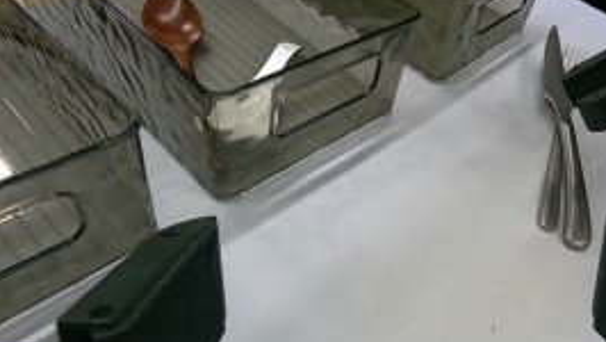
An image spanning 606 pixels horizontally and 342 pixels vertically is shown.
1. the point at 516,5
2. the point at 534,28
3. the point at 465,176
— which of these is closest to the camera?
the point at 465,176

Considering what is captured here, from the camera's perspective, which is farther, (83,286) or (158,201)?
(158,201)

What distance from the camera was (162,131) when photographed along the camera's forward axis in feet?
0.990

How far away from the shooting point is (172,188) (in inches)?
11.53

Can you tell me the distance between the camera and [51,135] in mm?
314

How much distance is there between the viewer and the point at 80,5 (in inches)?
12.28

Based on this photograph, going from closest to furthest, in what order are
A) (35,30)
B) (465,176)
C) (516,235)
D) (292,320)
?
(292,320)
(35,30)
(516,235)
(465,176)

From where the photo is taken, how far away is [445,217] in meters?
0.293

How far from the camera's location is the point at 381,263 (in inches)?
10.51

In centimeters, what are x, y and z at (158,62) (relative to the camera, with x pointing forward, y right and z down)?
(26.0, -7.0, -5.3)

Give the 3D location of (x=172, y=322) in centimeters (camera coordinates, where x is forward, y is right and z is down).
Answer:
(7.7, -2.0, 2.3)

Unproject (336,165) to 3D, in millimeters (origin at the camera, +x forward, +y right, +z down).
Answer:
(316, 22, -3)

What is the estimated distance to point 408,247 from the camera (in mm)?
276

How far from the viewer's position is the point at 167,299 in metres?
0.076

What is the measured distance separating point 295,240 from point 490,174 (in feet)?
0.474

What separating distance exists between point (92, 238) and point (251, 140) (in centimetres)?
8.8

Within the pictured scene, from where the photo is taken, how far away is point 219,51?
385 mm

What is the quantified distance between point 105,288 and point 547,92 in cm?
37.3

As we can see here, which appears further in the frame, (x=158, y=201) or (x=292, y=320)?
(x=158, y=201)

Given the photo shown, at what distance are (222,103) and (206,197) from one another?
0.073 m

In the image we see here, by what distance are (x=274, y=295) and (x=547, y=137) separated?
0.241 m

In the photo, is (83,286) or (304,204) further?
(304,204)

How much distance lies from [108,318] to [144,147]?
259mm
